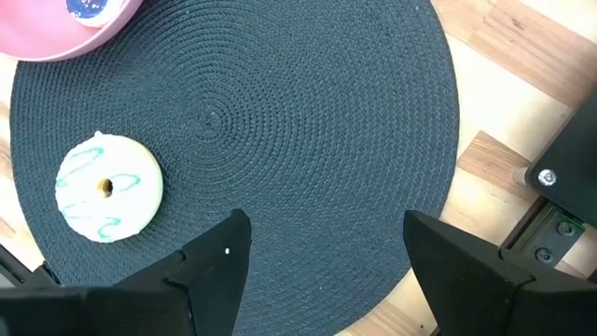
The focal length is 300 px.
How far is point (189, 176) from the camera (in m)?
0.248
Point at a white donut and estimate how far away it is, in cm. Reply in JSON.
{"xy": [108, 177], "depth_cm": 22.7}
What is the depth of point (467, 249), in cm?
7.4
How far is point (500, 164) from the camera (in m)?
0.212
